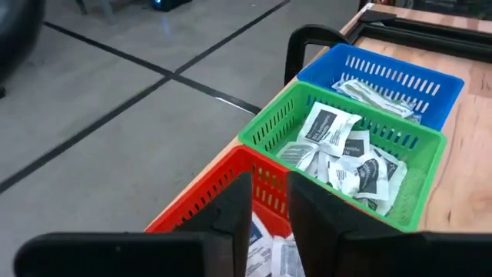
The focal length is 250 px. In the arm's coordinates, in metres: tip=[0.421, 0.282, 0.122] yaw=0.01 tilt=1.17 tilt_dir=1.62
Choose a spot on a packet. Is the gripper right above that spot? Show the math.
Packet: at (328, 123)
Where the gripper would land: (275, 269)
Gap right in the picture ~ 0.067 m
Gap up in the picture ~ 0.138 m
Picture right, in the arm's axes = (cos(yaw), sin(yaw)) = (cos(0.01), sin(0.01)) = (1.000, 0.010)
Picture up, in the arm's axes = (-sin(yaw), cos(yaw)) = (-0.010, 1.000)
Move = gap right * picture right + gap up * picture up = 0.067 * (1.000, 0.010) + 0.138 * (-0.010, 1.000) = (0.066, 0.139) m
Target = tip + move = (0.421, 0.282) + (0.066, 0.139) = (0.487, 0.421) m
Length of the move = sqrt(0.066**2 + 0.139**2) = 0.154 m
Lined up (within 0.02 m)? 0.154 >= 0.02, so no
